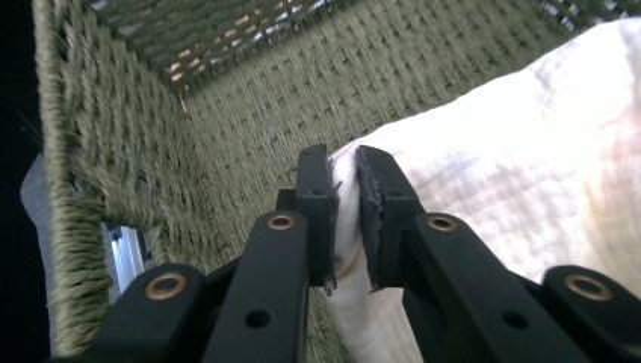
the spot at 555,24 depth estimate: 20 cm
depth to the spot at 99,91: 16 cm
distance camera to the spot at 65,100: 13 cm
nearer to lens (the spot at 206,316 / the spot at 278,103): the spot at 206,316
camera range to the spot at 227,288: 7 cm
the spot at 174,230 depth (from camera): 17 cm
